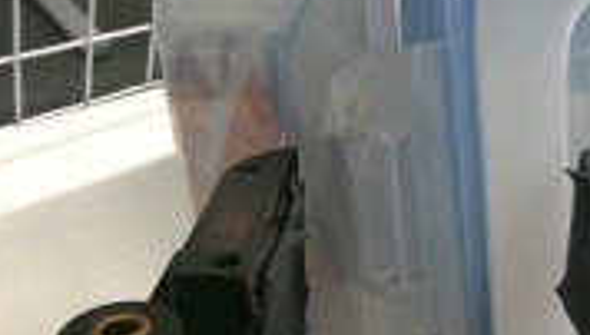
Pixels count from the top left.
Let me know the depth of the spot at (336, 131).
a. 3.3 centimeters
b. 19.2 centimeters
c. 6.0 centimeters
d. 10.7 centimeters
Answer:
d. 10.7 centimeters
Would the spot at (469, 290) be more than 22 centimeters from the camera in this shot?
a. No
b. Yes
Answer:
a. No
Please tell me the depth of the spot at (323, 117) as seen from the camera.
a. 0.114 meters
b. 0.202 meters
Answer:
a. 0.114 meters
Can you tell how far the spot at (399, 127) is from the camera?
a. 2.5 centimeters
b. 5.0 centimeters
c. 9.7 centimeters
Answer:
c. 9.7 centimeters
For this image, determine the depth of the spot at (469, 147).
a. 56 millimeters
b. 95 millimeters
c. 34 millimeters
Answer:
b. 95 millimeters
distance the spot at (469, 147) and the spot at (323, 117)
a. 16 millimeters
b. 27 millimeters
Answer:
b. 27 millimeters
